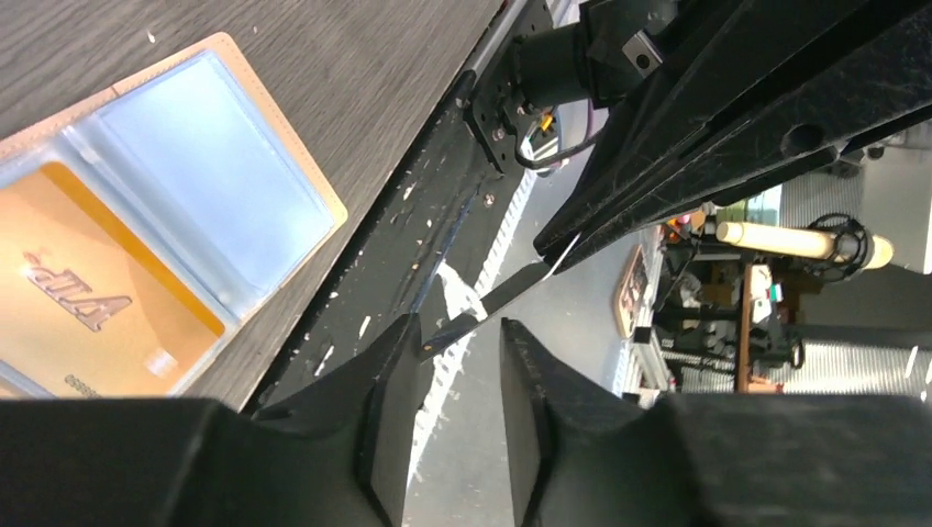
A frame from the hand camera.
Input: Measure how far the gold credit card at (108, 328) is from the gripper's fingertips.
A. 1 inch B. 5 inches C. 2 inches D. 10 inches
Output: B. 5 inches
